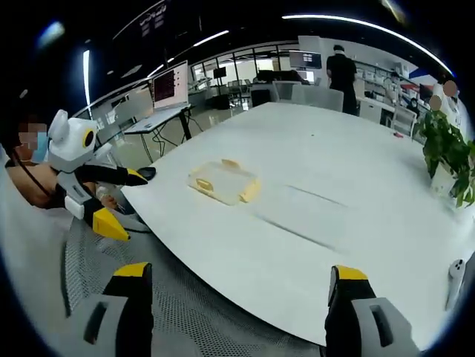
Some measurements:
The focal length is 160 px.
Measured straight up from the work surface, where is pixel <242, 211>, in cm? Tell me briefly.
Relative to the work surface, the height of pixel <242, 211> is 0 centimetres.
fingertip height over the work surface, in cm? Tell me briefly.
The tool tip's height over the work surface is 11 centimetres.
